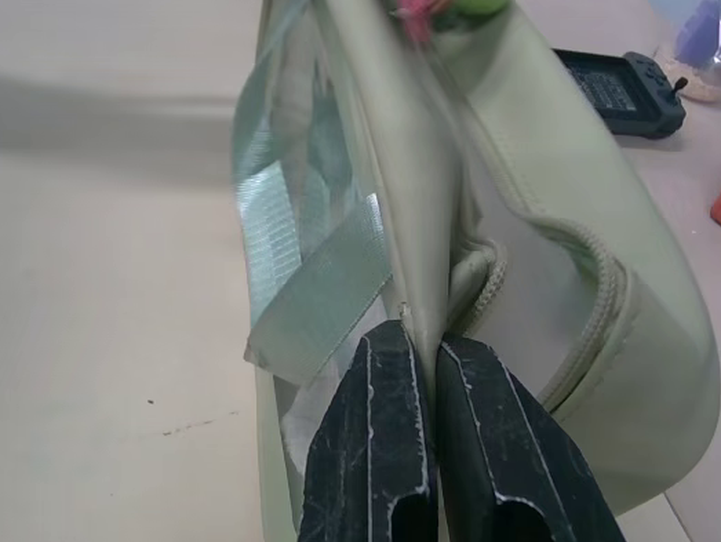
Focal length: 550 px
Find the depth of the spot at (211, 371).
It's about 0.248 m away.
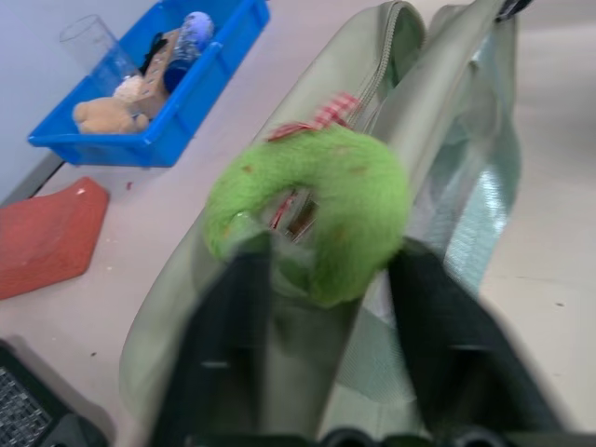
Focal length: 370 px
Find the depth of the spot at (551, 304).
It's about 0.220 m away.
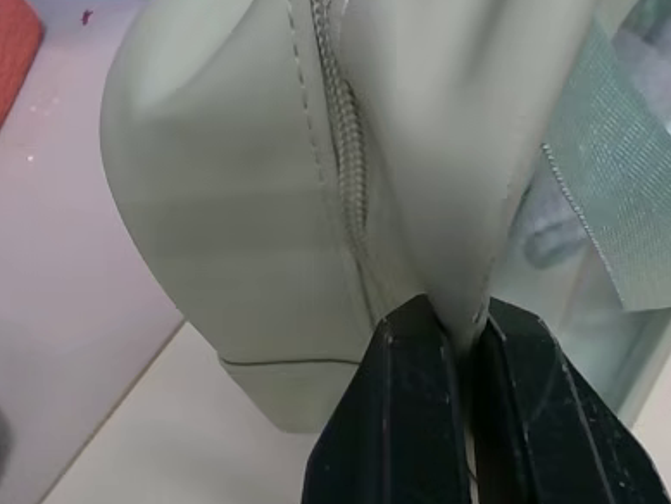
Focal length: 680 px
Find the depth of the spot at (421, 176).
It's about 0.083 m away.
